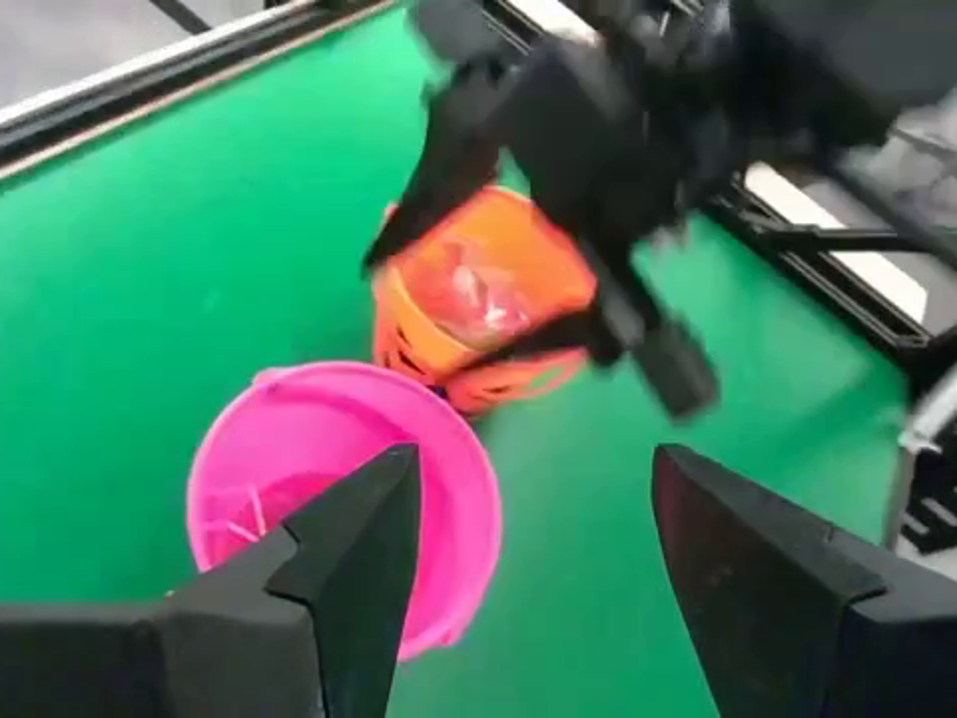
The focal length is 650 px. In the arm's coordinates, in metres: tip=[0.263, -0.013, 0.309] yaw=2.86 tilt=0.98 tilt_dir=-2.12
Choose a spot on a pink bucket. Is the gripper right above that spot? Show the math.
Pink bucket: pixel (457, 507)
Going straight down, the gripper lands at: (295, 693)
Gap right in the picture ≈ 0.063 m
Gap up in the picture ≈ 0.087 m
Picture right, in the arm's axes = (cos(yaw), sin(yaw)) = (cos(2.86), sin(2.86)) = (-0.961, 0.278)
Picture up, in the arm's axes = (-sin(yaw), cos(yaw)) = (-0.278, -0.961)
Move = gap right × picture right + gap up × picture up = 0.063 × (-0.961, 0.278) + 0.087 × (-0.278, -0.961) = (-0.085, -0.066) m
Target = tip + move = (0.263, -0.013) + (-0.085, -0.066) = (0.178, -0.079) m
Distance to move = √((-0.085)² + (-0.066)²) = 0.108 m
Lined up (within 0.02 m)? 0.108 ≥ 0.02, so no
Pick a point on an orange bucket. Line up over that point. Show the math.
Orange bucket: pixel (481, 294)
Going straight down, the gripper lands at: (295, 693)
Gap right in the picture ≈ 0.076 m
Gap up in the picture ≈ 0.243 m
Picture right, in the arm's axes = (cos(yaw), sin(yaw)) = (cos(2.86), sin(2.86)) = (-0.961, 0.278)
Picture up, in the arm's axes = (-sin(yaw), cos(yaw)) = (-0.278, -0.961)
Move = gap right × picture right + gap up × picture up = 0.076 × (-0.961, 0.278) + 0.243 × (-0.278, -0.961) = (-0.141, -0.212) m
Target = tip + move = (0.263, -0.013) + (-0.141, -0.212) = (0.122, -0.225) m
Distance to move = √((-0.141)² + (-0.212)²) = 0.255 m
Already lined up (within 0.02 m)? 0.255 ≥ 0.02, so no
